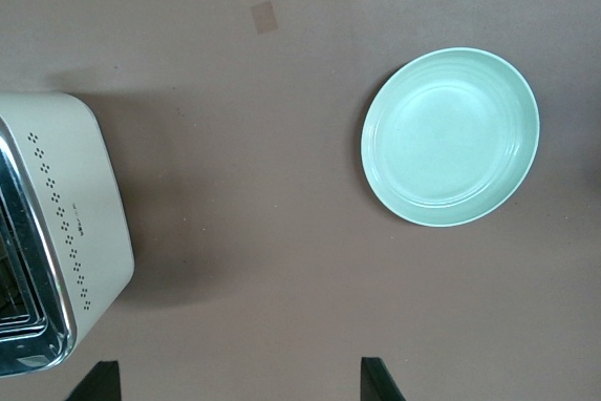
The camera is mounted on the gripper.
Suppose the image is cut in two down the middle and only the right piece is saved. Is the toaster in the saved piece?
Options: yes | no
no

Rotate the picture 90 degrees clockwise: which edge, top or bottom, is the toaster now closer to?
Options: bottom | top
top

